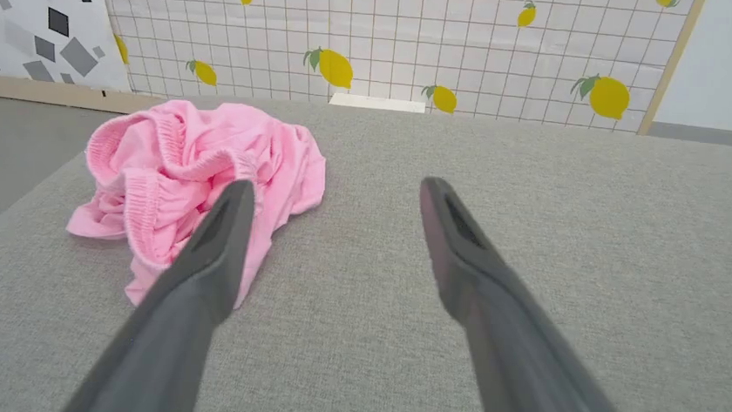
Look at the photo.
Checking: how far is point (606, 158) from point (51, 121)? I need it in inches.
51.5 inches.
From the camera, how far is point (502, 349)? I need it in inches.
2.8 inches.
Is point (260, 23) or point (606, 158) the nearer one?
Point (606, 158).
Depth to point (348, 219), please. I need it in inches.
12.5 inches.
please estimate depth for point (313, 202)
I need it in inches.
12.4 inches.
